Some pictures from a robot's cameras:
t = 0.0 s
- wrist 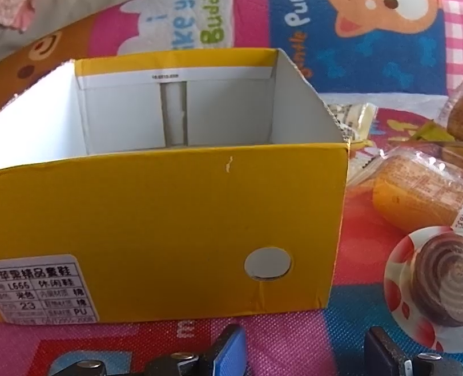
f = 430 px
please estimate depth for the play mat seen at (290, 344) 16 centimetres, roughly.
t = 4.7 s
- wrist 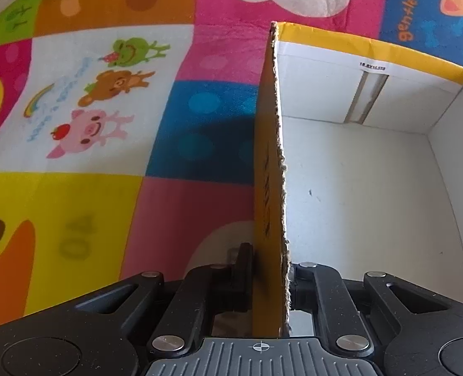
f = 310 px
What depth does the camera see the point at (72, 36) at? I'd estimate 28 centimetres.
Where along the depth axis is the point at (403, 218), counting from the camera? Depth: 19 centimetres.
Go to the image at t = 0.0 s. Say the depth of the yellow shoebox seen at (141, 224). About 15 centimetres.
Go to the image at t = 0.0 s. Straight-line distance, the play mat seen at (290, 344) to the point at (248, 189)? approx 7 centimetres
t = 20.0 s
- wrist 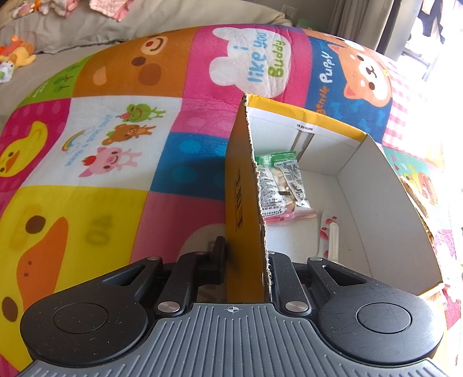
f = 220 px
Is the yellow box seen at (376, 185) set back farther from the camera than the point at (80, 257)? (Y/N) Y.
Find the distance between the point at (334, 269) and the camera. I'd say 8 centimetres.
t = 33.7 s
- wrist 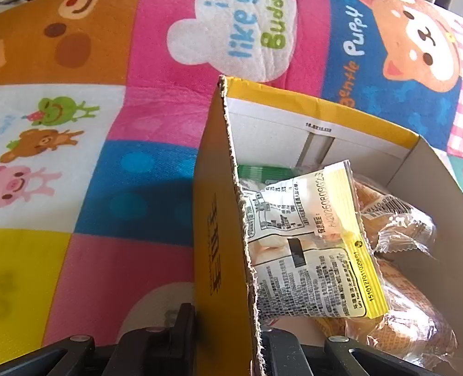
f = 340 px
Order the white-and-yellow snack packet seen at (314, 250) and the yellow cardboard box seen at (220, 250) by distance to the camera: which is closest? The nearer one is the yellow cardboard box.
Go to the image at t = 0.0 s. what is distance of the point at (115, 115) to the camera The depth is 32 centimetres.
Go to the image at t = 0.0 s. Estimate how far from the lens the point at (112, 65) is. 30 centimetres, roughly.
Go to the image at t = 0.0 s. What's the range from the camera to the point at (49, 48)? Depth: 45 centimetres.
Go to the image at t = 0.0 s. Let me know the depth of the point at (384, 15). 43 centimetres from the camera.
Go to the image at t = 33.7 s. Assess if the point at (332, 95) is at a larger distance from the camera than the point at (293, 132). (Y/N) Y.
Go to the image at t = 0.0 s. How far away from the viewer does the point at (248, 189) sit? Depth: 14 centimetres.
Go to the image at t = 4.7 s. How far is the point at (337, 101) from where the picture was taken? Around 21 centimetres.
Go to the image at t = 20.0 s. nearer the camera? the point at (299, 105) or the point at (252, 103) The point at (252, 103), I think.
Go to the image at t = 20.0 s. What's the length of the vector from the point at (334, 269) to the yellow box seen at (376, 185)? Straight line: 17 centimetres.
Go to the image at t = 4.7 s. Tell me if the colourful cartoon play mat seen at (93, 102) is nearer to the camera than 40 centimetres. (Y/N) Y.
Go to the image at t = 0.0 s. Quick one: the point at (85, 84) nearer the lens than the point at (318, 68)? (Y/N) Y.
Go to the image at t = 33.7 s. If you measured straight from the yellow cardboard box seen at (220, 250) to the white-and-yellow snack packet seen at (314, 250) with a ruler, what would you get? ~5 centimetres
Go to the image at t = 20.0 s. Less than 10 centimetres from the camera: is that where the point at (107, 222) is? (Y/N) N.
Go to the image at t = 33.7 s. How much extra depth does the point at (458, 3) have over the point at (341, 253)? By about 46 centimetres.
